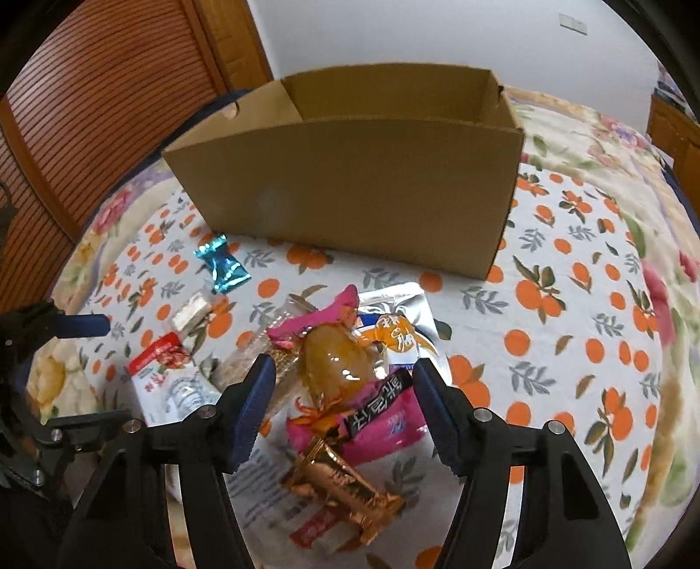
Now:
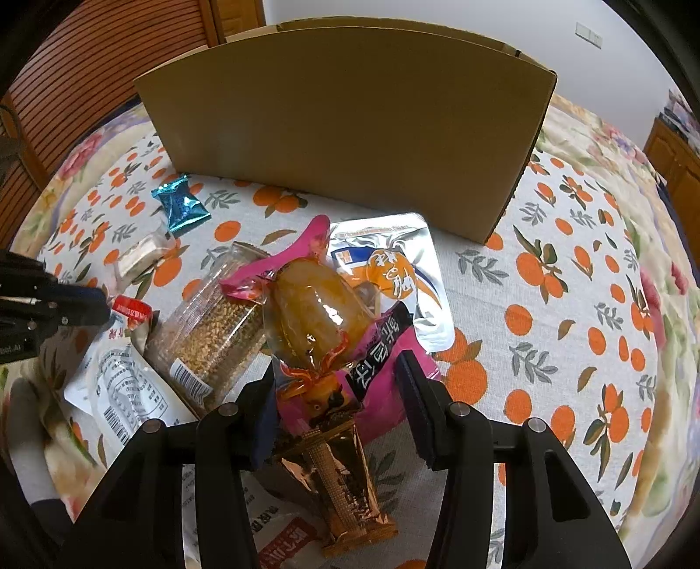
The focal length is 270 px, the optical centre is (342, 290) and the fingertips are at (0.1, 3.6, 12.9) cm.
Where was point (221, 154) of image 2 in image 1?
[252, 218]
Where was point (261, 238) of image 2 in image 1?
[299, 293]
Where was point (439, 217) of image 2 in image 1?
[443, 262]
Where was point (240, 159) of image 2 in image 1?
[270, 222]
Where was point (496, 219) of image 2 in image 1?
[493, 256]
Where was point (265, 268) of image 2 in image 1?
[304, 324]
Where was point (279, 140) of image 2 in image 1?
[303, 209]
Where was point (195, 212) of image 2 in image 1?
[238, 273]
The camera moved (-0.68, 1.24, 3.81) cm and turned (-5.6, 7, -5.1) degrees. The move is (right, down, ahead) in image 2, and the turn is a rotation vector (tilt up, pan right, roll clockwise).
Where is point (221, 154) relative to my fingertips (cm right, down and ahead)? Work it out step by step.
Match in image 1: (252, 218)
Lens distortion: too large to triangulate
Estimated depth ≈ 18.8 cm
Right of the camera ≈ -10.1 cm
Down from the camera ≈ -11.3 cm
Offset = (right, down, depth) - fingertips = (-10.1, -11.3, 18.8) - (0.1, 3.6, 12.9) = (-10.2, -14.9, 5.9) cm
Between the fingers? no
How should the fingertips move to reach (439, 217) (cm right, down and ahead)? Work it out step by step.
Match in image 1: (443, 262)
Lens distortion: small
Without the rotation = (443, 262) rotated by (5.6, -7, 5.1) degrees = (411, 244)
Disparity in x = 411 - 439 = -28 px
Pixels from centre = 411 - 342 = 69 px
Depth = (focal length * move right - pixels from centre * move ahead) / disparity = (270 * (-0.68) - 69 * 3.81) / (-28) = (-183.6 - 262.89) / (-28) = -446.49 / (-28) = 15.9 cm
Right of the camera ≈ 6.2 cm
Down from the camera ≈ -4.6 cm
Offset = (right, down, depth) - fingertips = (6.2, -4.6, 15.9) - (0.1, 3.6, 12.9) = (6.1, -8.2, 3.0) cm
Between the fingers? no
